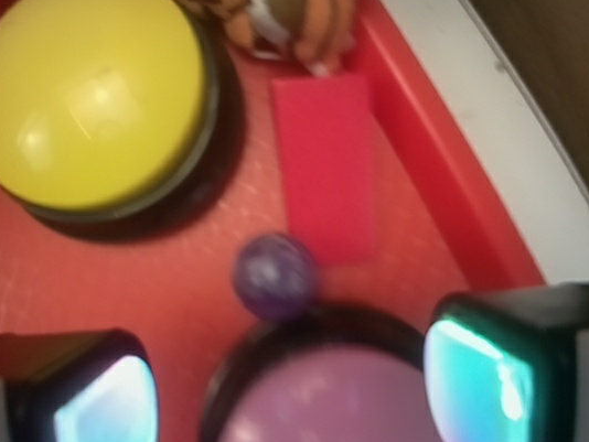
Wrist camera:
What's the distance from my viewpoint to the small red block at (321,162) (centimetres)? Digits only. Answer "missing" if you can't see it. 11.4
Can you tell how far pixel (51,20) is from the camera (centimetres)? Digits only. 9.4
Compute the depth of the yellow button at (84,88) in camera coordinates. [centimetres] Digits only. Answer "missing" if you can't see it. 9.2
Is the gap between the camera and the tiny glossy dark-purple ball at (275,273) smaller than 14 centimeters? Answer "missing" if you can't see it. yes
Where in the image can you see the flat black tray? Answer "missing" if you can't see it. missing
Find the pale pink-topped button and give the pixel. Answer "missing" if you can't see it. (327,420)
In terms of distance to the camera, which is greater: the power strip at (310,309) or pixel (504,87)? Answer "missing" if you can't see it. missing
